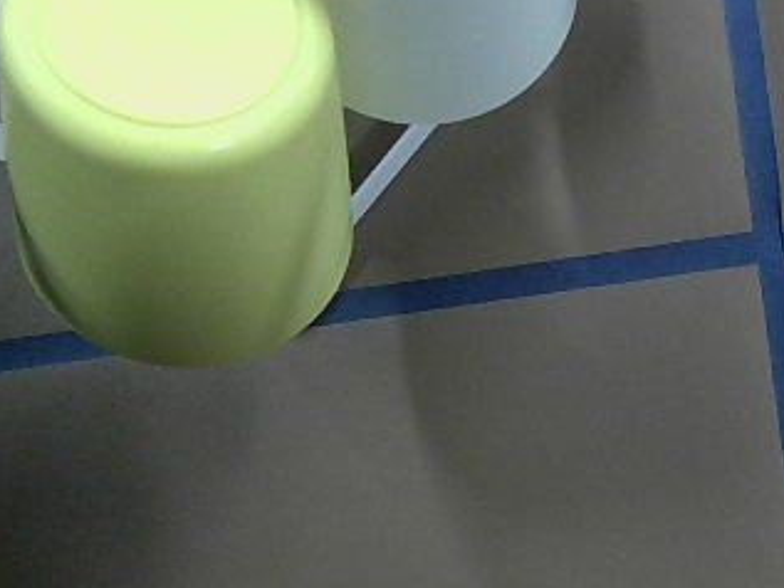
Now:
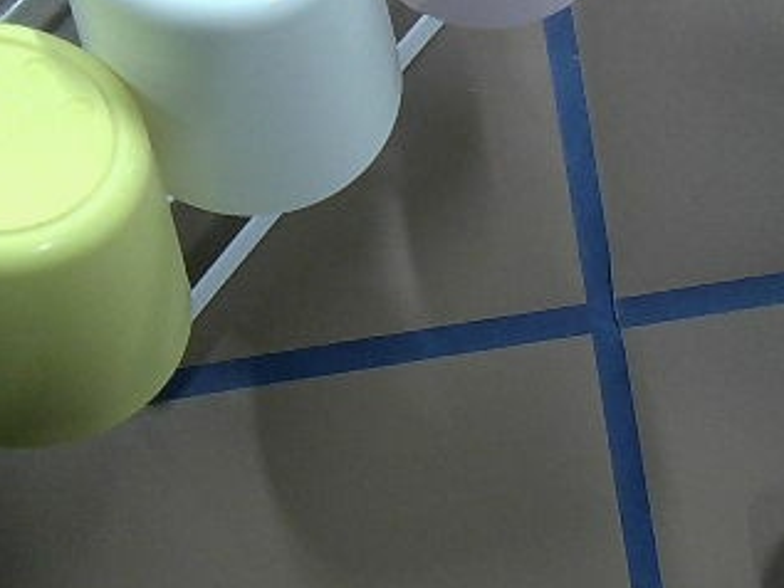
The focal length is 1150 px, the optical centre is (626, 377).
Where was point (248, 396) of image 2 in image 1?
[395, 324]
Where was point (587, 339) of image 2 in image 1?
[752, 270]
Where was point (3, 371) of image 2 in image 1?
[172, 280]
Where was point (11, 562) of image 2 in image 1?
[153, 488]
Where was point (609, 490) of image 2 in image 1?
[773, 430]
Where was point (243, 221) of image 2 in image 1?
[400, 130]
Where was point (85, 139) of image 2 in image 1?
[265, 26]
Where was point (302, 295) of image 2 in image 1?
[453, 218]
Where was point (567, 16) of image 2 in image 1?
out of view
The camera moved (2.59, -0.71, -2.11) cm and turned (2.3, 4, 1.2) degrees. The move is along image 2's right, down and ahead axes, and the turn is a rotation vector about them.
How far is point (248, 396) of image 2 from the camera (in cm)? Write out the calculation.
Same point in image 1: (395, 324)
Lens distortion: small
Corrected for the turn = (395, 324) rotated by (-2.3, -4, -1.2) degrees = (310, 375)
Parallax in x = 310 - 248 = 62 px
Pixels from centre = 310 - 626 = -316 px
Depth = (focal length × move right - pixels from centre × move ahead) / parallax = (1150 × 2.59 - (-316) × (-2.11)) / 62 = (2978.5 - 666.76) / 62 = 2311.74 / 62 = 37.3 cm
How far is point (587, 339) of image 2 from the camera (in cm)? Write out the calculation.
Same point in image 1: (752, 270)
Lens distortion: small
Corrected for the turn = (752, 270) rotated by (-2.3, -4, -1.2) degrees = (669, 315)
Parallax in x = 669 - 587 = 82 px
Pixels from centre = 669 - 626 = 43 px
Depth = (focal length × move right - pixels from centre × move ahead) / parallax = (1150 × 2.59 - 43 × (-2.11)) / 82 = (2978.5 - (-90.73)) / 82 = 3069.23 / 82 = 37.4 cm
